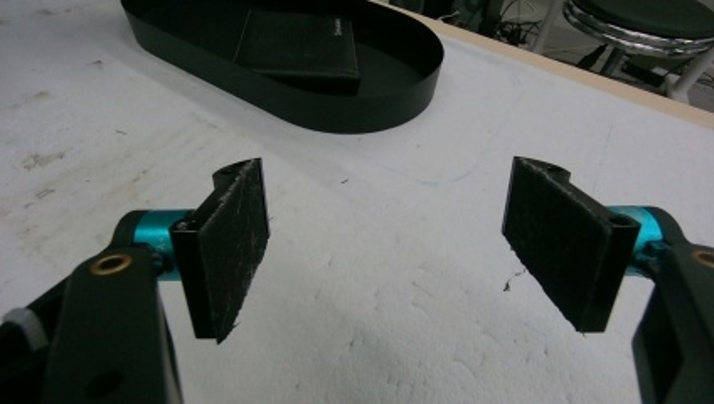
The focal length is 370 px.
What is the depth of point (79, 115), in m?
0.248
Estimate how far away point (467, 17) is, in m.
1.503
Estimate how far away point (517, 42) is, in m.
1.742
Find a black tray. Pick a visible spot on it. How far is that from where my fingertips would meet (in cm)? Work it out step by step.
Where the fingertips would meet: at (385, 222), depth ≈ 11.2 cm
Black tray: at (194, 22), depth ≈ 35.0 cm
Forward = object depth - fingertip depth = 35.0 - 11.2 = 23.8 cm
Right of the fingertips ≈ -16.5 cm
Down from the fingertips ≈ -17.9 cm
Straight-line distance = √(forward² + right² + down²) = √(23.8² + (-16.5)² + (-17.9)²) = 34.0 cm
